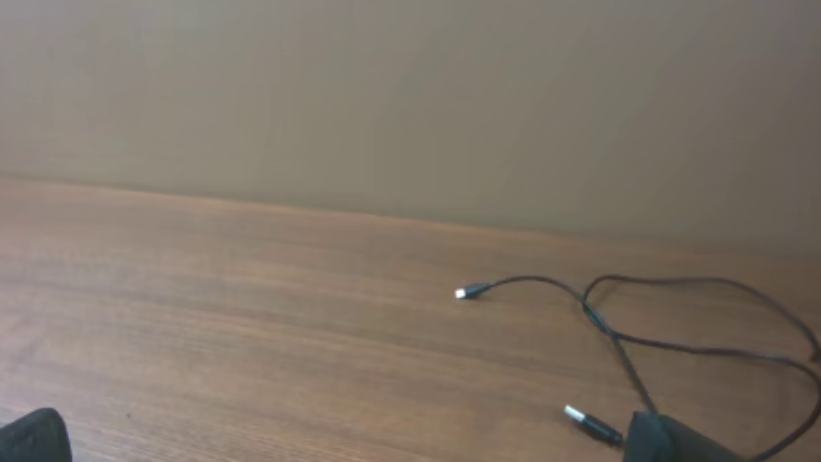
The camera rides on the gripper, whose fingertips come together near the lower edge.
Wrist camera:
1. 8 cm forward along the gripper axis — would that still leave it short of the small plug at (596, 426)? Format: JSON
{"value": true}
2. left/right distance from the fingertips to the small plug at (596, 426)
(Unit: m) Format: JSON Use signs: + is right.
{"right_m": 0.144}
